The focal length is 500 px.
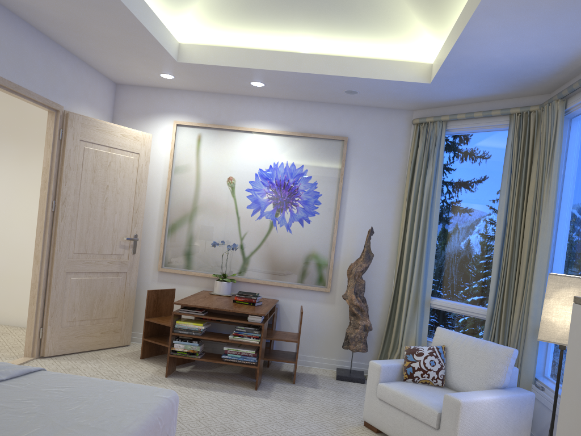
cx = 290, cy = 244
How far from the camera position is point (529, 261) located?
365 centimetres

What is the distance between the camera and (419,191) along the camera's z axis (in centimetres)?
444

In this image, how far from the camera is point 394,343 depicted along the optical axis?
15.0 ft

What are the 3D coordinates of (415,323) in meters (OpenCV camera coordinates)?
(1.10, 0.70, 4.45)

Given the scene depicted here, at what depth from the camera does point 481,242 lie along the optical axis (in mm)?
4153

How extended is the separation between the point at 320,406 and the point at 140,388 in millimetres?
1849

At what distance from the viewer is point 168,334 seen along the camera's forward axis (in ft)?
15.2

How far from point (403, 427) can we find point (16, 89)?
11.2 ft

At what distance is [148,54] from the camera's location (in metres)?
3.91

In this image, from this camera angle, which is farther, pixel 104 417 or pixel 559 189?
pixel 559 189

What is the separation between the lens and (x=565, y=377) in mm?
2008

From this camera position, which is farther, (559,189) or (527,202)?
(527,202)

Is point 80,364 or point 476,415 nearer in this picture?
point 476,415

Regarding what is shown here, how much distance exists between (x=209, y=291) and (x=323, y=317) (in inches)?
44.0

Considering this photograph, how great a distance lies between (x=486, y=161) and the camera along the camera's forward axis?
4171 mm

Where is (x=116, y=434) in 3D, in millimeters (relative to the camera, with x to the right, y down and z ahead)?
(-591, 644, 1707)

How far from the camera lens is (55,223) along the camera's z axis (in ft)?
13.4

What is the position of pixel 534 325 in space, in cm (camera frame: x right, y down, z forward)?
(169, 56, 347)

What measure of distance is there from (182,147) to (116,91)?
863 mm

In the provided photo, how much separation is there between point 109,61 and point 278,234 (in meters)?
2.09

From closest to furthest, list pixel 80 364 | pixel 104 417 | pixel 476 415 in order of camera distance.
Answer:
pixel 104 417, pixel 476 415, pixel 80 364

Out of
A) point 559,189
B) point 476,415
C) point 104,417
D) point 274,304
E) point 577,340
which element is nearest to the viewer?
point 104,417

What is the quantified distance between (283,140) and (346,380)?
7.47 ft
